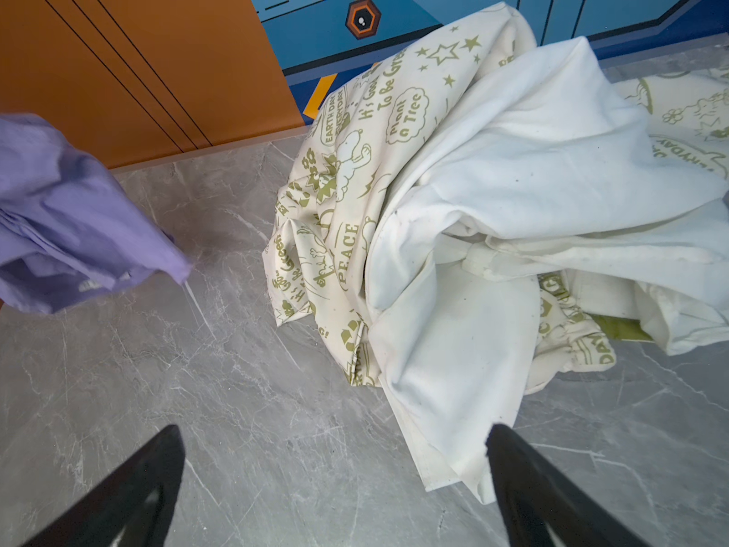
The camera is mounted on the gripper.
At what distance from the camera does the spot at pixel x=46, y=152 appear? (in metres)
I'd estimate 0.234 m.
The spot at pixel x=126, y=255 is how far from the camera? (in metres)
About 0.295 m from the camera.
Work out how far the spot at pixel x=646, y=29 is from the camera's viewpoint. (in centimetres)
The camera is 41.7 cm from the spot at pixel x=646, y=29.
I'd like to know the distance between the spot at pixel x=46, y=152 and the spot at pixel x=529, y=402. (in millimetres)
463 mm or so.
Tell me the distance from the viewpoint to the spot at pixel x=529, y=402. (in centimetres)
The camera is 28.5 cm from the spot at pixel x=529, y=402.
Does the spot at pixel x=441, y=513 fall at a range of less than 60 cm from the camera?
Yes.
